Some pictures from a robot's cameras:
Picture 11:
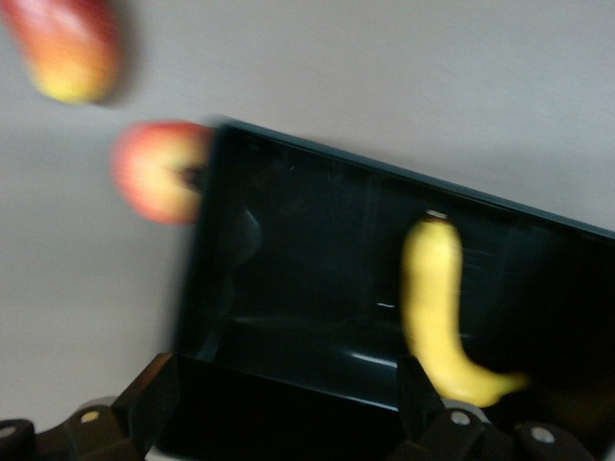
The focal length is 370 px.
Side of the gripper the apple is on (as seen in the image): left
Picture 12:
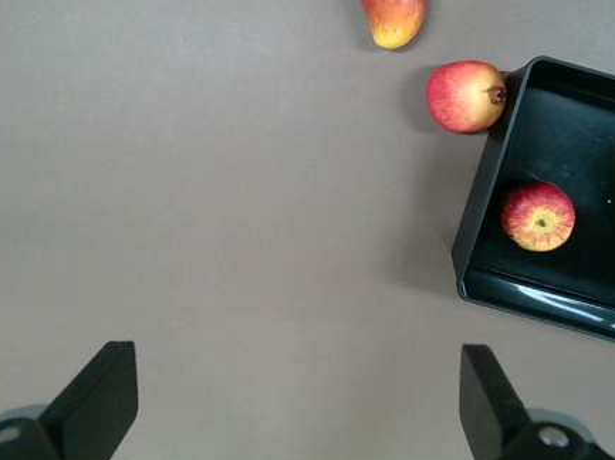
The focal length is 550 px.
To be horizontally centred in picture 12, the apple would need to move left.
